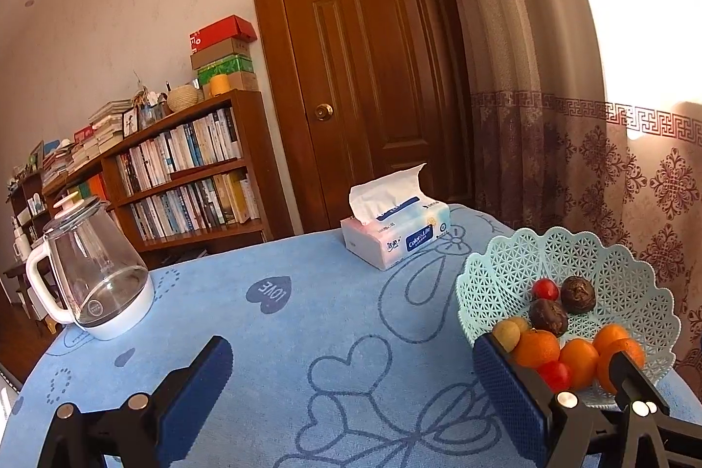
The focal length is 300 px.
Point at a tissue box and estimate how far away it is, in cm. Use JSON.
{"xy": [395, 236], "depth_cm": 35.8}
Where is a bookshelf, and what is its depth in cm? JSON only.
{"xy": [184, 178], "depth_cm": 107.2}
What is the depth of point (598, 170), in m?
0.61
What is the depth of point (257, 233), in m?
1.18
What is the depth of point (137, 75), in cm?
97.6
